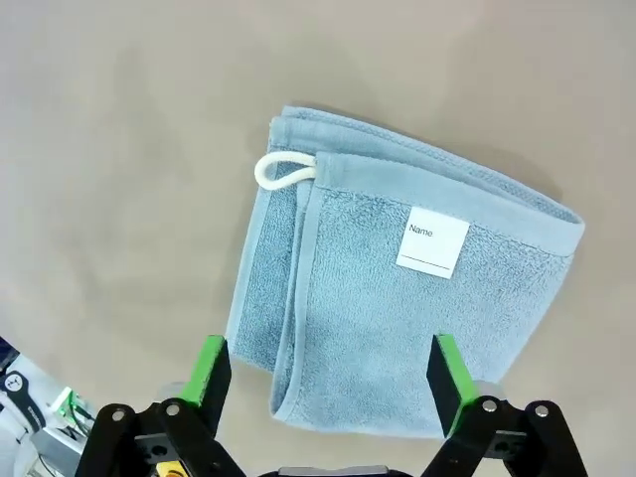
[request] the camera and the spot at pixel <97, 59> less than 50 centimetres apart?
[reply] yes
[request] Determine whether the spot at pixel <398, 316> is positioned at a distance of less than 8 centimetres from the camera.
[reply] no
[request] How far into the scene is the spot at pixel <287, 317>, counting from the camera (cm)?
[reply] 20.9 centimetres
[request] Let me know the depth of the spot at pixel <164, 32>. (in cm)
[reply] 17.4 centimetres
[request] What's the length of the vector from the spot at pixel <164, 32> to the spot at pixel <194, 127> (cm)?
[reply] 6.3 centimetres
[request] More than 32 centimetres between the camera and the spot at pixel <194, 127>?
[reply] no
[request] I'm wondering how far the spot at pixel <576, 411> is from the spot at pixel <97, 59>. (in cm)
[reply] 46.2 centimetres
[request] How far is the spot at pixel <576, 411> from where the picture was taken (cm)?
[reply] 23.5 centimetres
